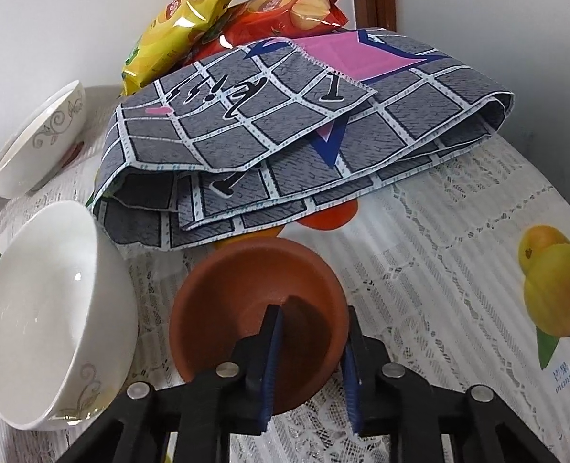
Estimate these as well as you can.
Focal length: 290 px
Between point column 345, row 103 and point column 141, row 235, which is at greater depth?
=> point column 345, row 103
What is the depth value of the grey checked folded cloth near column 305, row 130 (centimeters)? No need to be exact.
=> 15 centimeters
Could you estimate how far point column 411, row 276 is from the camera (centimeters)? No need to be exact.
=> 13 centimeters
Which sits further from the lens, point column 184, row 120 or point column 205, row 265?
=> point column 184, row 120
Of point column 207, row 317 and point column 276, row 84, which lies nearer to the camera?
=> point column 207, row 317
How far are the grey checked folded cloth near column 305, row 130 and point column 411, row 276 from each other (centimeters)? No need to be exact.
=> 9 centimeters
